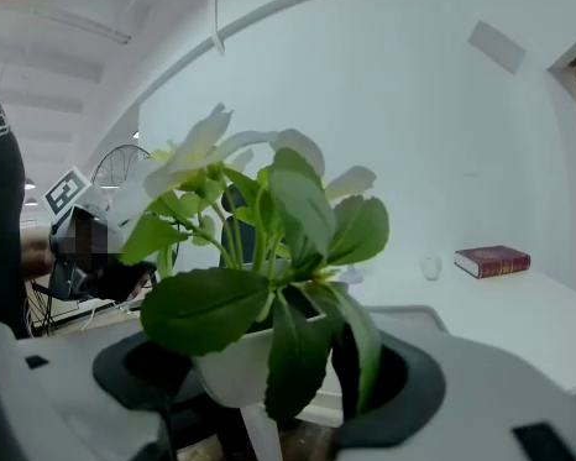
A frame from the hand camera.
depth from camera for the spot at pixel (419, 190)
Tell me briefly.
In camera coordinates, the spot at pixel (419, 190) has a depth of 0.592m.
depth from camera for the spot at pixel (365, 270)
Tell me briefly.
In camera coordinates, the spot at pixel (365, 270) has a depth of 0.647m.
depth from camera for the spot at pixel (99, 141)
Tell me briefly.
In camera coordinates, the spot at pixel (99, 141) has a depth of 1.505m.
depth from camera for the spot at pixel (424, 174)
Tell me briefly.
In camera coordinates, the spot at pixel (424, 174) has a depth of 0.576m.
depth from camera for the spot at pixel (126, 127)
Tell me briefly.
In camera coordinates, the spot at pixel (126, 127) has a depth of 1.399m.
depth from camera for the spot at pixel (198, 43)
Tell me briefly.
In camera coordinates, the spot at pixel (198, 43) has a depth of 0.764m.
